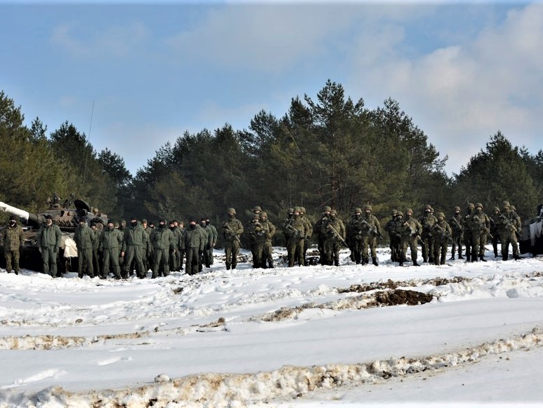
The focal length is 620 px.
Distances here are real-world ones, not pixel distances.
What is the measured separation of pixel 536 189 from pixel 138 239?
28.7m

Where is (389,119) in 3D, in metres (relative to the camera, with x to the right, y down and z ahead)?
(8.12, -5.82, 42.41)

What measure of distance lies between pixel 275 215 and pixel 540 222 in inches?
615

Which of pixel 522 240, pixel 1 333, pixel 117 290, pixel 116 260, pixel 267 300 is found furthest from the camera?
pixel 522 240

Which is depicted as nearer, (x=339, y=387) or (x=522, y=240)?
(x=339, y=387)

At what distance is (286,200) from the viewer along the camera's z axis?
105 feet

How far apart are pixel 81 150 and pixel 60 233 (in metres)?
36.8

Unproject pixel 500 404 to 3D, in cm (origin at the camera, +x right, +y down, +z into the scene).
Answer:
(127, 111, 339)

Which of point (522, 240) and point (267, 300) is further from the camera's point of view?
point (522, 240)

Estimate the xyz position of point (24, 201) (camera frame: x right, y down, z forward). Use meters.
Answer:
(-12.34, -0.12, 31.40)

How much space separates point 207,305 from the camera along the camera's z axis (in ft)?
30.5

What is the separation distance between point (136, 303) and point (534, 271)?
22.7ft

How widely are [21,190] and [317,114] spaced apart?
1541 cm

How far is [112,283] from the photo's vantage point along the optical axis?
14079 mm

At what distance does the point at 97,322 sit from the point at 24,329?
950 mm

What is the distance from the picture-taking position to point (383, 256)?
20945 mm

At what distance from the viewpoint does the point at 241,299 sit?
9.68 metres

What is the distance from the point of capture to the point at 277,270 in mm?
14033

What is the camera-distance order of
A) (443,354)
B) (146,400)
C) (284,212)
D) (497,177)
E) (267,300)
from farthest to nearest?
(497,177) > (284,212) > (267,300) > (443,354) > (146,400)

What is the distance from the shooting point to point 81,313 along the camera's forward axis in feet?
30.9

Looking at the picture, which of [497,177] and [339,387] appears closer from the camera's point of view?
[339,387]

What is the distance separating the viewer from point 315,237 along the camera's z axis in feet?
103

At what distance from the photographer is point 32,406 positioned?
364 cm
